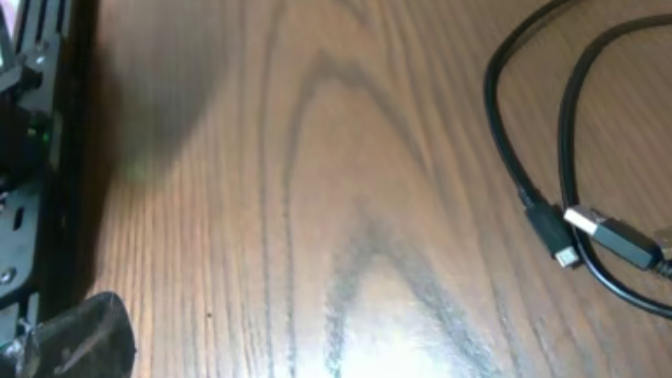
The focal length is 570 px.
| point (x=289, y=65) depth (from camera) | 13 in |
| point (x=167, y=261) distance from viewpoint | 12 in |
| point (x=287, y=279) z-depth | 11 in |
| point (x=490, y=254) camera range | 9 in |
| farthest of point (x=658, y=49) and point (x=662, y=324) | Point (x=658, y=49) |
